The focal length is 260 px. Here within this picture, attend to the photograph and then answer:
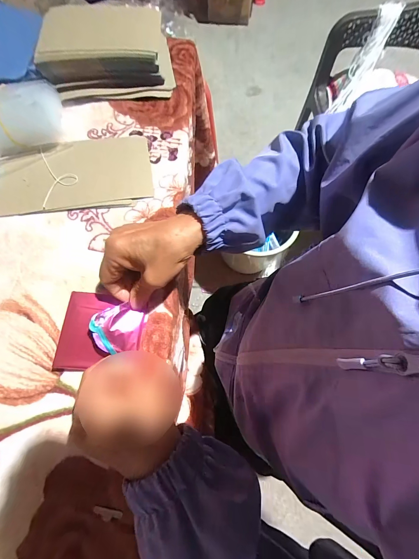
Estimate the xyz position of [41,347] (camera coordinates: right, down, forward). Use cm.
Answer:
(-19.1, 7.7, 30.0)

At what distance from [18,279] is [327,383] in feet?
1.169

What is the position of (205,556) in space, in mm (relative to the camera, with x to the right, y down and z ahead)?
(-3, 185, 178)

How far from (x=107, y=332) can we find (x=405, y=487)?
10.42 inches

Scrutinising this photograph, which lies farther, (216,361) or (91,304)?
(216,361)

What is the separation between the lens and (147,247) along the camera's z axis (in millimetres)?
264

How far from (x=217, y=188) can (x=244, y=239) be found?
6.4cm

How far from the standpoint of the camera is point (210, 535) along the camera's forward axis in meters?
0.183

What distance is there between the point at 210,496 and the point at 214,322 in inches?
13.34

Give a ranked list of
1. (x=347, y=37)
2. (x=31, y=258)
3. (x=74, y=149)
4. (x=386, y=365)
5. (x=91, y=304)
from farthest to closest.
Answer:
(x=347, y=37) → (x=74, y=149) → (x=31, y=258) → (x=91, y=304) → (x=386, y=365)

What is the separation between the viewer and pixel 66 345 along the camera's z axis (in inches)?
11.48

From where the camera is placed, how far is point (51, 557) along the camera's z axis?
0.238m

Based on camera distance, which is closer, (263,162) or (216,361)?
(263,162)

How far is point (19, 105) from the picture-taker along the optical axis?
33.3cm

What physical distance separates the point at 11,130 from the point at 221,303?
442mm

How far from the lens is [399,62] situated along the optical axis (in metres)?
0.853

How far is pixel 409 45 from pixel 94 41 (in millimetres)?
974

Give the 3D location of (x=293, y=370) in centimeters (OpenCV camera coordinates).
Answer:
(7.1, 7.7, 22.2)

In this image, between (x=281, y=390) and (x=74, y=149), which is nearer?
(x=281, y=390)

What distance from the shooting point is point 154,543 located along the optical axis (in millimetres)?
191

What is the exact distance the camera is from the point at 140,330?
12.02 inches

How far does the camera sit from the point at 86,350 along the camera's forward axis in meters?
0.291

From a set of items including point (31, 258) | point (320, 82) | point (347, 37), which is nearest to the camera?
point (31, 258)
